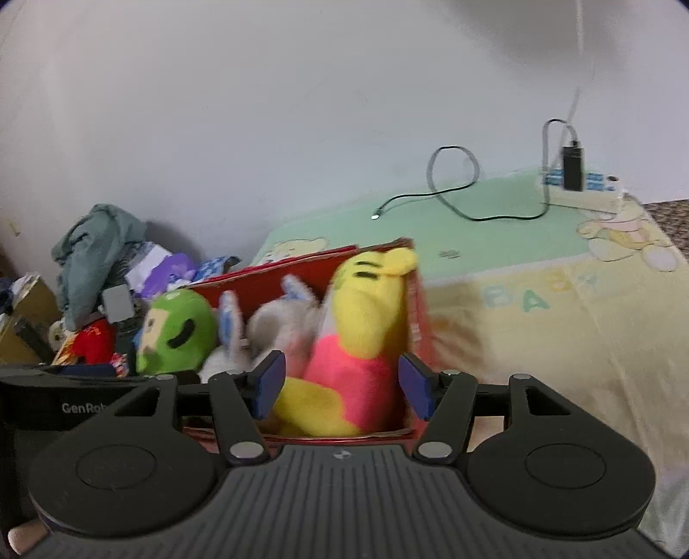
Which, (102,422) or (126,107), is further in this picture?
(126,107)

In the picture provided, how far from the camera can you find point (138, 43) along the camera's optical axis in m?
0.483

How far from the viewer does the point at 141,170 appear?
28.28 inches

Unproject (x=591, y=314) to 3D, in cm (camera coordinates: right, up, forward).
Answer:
(28.7, -4.2, 28.8)

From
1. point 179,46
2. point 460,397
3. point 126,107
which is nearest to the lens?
point 460,397

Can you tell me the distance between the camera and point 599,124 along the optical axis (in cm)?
45.8

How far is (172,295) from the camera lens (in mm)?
279

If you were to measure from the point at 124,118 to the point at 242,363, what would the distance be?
2.567 feet

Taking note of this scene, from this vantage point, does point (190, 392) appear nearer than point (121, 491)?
No

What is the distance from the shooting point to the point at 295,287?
1.062 ft

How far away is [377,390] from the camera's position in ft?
0.641

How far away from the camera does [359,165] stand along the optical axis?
0.645m

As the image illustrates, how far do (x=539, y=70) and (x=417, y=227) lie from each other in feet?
1.350

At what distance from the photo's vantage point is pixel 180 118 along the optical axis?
61.5 centimetres

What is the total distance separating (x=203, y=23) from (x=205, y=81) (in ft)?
0.456

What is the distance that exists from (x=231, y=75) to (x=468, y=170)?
21.04 inches

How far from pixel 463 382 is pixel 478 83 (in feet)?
1.979

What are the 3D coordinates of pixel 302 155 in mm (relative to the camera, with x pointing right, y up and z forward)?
(-89, 263, 649)

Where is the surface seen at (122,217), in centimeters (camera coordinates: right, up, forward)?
(-55.0, 15.3, 65.2)

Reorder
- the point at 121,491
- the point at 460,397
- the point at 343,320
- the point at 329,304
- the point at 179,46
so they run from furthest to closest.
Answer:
the point at 179,46, the point at 329,304, the point at 343,320, the point at 460,397, the point at 121,491

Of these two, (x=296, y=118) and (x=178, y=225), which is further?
(x=178, y=225)

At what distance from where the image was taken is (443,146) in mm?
584

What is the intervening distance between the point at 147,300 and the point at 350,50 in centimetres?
66.6
